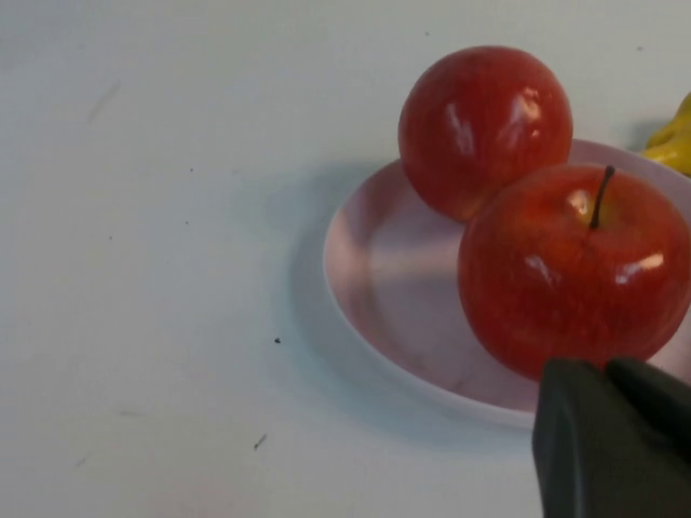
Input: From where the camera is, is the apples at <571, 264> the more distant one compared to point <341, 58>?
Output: no
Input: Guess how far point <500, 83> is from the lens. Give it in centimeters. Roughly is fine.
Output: 27
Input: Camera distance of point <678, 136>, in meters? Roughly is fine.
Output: 0.34
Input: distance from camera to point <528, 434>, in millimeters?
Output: 247
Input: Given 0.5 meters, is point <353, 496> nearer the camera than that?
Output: yes
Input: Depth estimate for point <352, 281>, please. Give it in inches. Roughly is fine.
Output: 12
